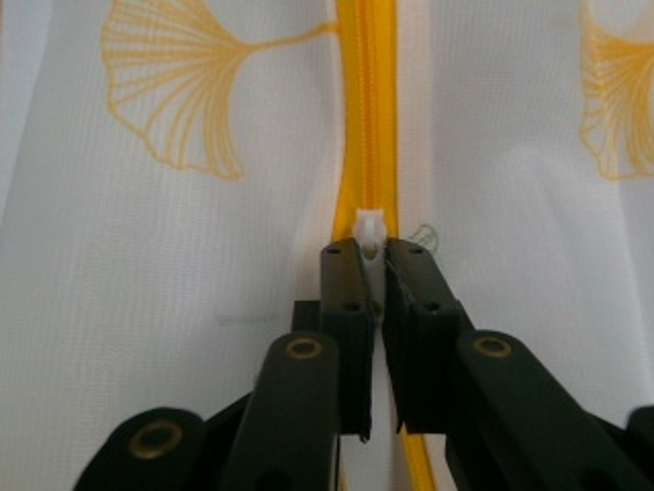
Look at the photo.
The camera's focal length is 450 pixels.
Camera distance of point x=311, y=215?
about 0.103 m
Give the depth of the orange zipper near x=366, y=113 relative to the camera.
about 0.103 m
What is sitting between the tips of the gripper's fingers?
A white zipper pull
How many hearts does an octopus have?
Three
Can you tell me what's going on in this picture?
A black two-fingered gripper is at the white pull of a yellow-orange zipper on white fabric printed with yellow fan-shaped leaves.
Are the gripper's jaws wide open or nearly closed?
Nearly closed
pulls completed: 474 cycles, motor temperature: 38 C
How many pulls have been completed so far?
474 cycles have been completed.
Please identify which of point x=311, y=293 and point x=642, y=168 is nearest the camera.
point x=311, y=293
